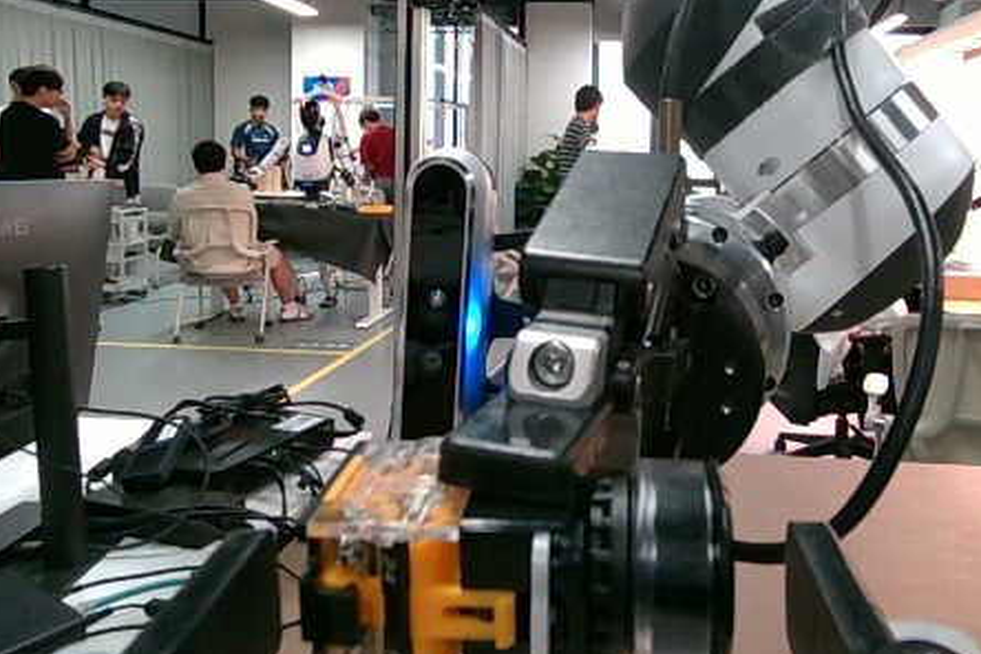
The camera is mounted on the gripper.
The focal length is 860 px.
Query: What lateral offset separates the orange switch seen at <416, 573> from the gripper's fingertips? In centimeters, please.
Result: Left by 2 cm
